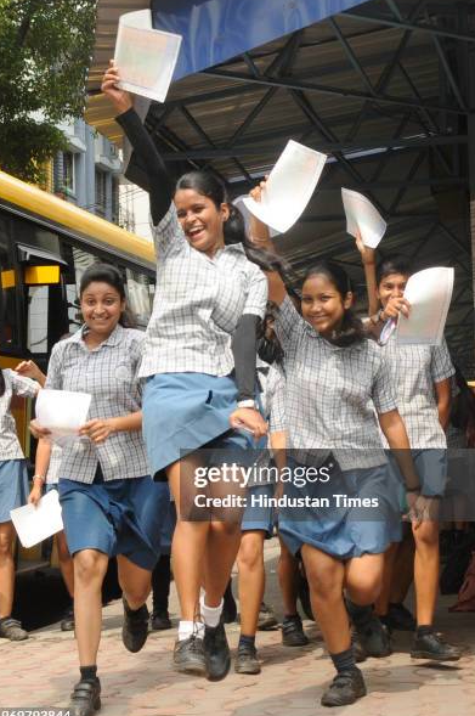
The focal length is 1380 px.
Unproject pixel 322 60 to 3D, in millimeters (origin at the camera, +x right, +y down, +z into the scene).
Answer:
(613, -2145, 9919)

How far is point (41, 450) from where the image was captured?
8171 mm

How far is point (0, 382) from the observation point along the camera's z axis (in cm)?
891

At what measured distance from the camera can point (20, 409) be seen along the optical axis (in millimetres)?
9812

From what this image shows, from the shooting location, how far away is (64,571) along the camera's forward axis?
9.07 metres

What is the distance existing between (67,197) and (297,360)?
37404 millimetres

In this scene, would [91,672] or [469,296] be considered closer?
[91,672]

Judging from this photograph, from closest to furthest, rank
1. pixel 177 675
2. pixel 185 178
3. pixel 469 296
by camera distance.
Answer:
pixel 185 178 < pixel 177 675 < pixel 469 296

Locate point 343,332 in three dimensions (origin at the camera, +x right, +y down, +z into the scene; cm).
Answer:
(46, -11, 602)

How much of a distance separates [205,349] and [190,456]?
0.41 m

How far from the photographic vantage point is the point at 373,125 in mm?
12489

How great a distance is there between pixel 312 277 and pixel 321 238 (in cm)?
988

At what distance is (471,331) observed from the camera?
21.7 meters

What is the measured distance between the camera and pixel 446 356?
7.23 metres

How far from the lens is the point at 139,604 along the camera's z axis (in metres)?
6.23

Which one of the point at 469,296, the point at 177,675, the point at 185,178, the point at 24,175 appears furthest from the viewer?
the point at 24,175

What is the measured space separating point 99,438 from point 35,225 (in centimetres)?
505

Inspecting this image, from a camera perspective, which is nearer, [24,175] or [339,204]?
[339,204]

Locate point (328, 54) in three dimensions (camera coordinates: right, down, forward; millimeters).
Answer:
(649, -2163, 9801)

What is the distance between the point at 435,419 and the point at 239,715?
1.99 m

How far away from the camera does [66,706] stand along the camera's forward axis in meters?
6.11

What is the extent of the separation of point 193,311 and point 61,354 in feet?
3.92

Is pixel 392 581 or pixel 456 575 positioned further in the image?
pixel 456 575
